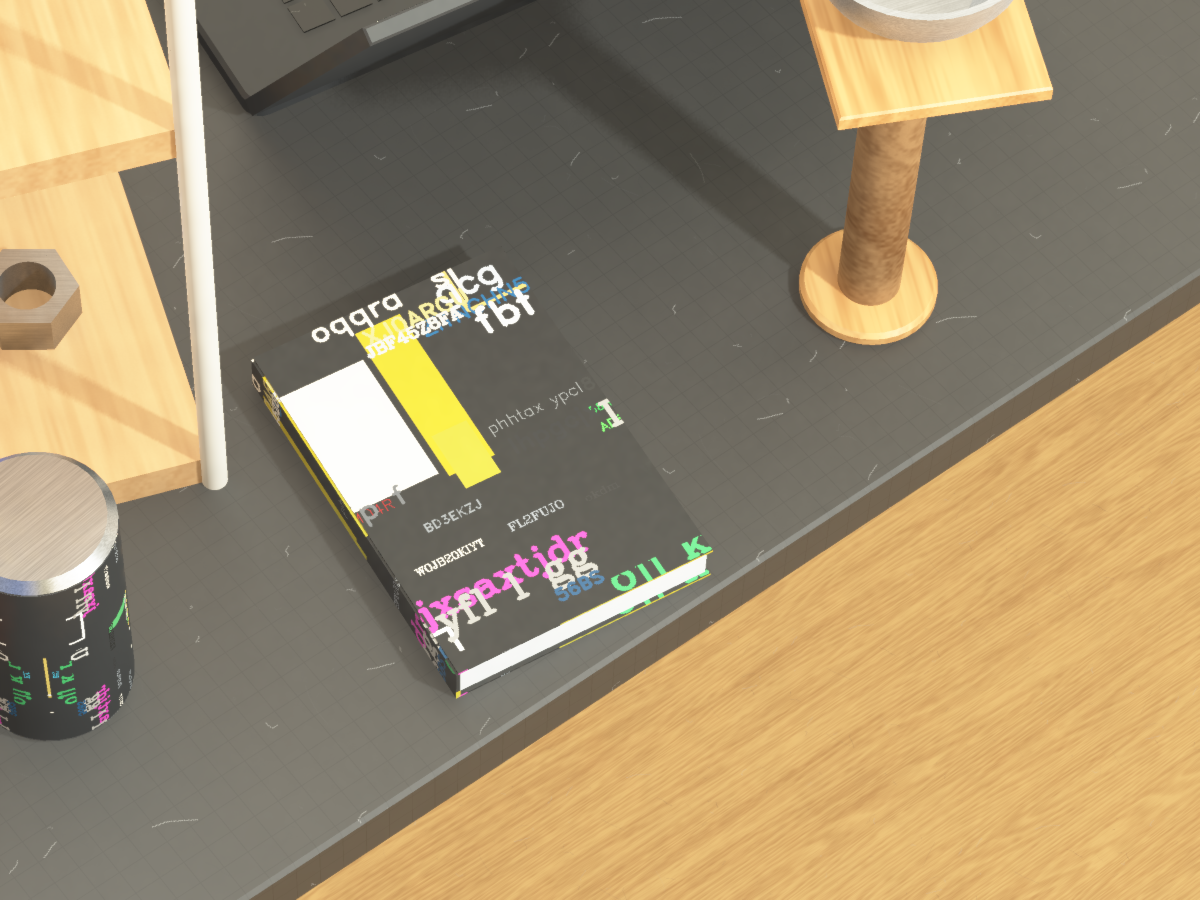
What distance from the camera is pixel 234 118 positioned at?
1961 mm

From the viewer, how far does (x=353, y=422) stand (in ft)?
6.072

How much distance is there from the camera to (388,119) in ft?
6.442

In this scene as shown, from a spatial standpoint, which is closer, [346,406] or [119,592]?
[119,592]

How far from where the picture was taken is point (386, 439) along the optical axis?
1.847m

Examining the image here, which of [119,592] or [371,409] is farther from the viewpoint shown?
[371,409]

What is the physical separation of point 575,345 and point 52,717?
0.961ft

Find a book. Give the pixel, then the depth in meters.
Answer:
(480, 470), 1.840 meters

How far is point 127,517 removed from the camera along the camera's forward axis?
6.050ft

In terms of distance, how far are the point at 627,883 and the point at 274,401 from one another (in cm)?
94.9

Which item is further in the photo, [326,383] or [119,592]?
[326,383]

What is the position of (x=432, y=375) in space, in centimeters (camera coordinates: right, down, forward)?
(-7.1, -3.2, 186.5)

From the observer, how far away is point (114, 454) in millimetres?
1840

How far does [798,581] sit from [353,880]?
1.191 ft

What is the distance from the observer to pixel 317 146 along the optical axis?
195.4cm

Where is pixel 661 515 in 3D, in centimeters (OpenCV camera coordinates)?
(2.6, 2.7, 183.0)

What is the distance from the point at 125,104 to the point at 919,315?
410 mm

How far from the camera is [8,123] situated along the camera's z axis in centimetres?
164.9
